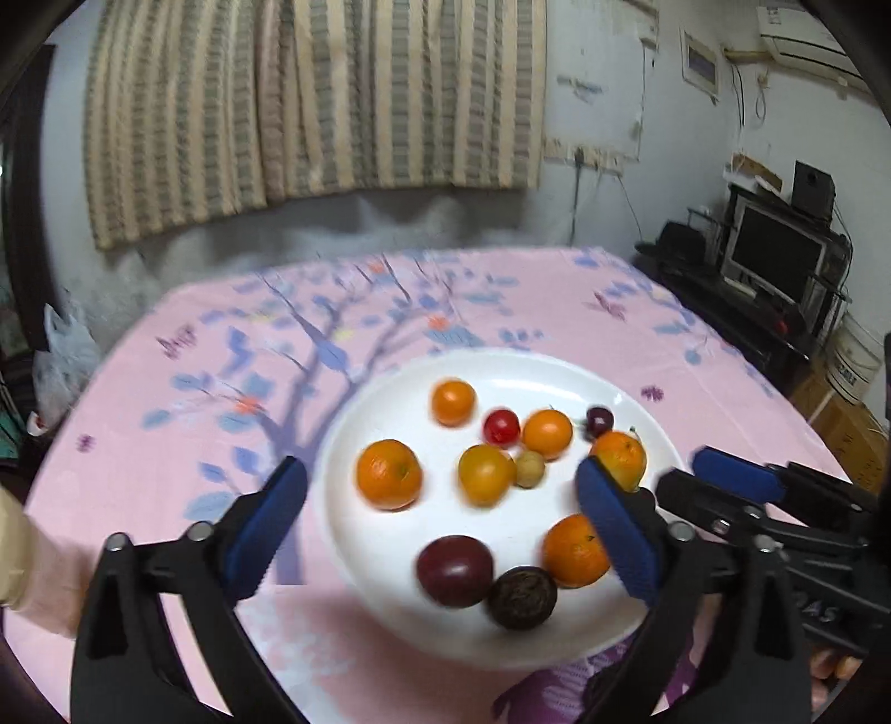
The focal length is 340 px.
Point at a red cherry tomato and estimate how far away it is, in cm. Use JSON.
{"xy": [502, 426], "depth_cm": 24.2}
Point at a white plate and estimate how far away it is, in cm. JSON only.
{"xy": [376, 546], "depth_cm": 18.3}
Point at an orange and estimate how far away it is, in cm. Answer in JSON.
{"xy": [573, 554], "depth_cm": 15.2}
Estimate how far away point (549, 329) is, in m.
0.406
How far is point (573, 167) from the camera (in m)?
0.950
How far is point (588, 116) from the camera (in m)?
0.845
